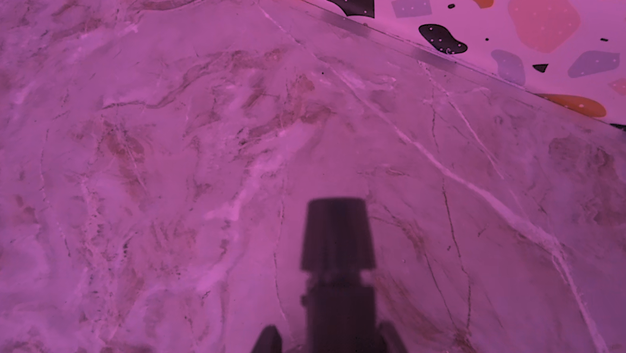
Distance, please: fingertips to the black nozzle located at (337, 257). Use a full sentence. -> Distance from the claw tips to the black nozzle located at (337, 257) is estimated at 0.03 m.
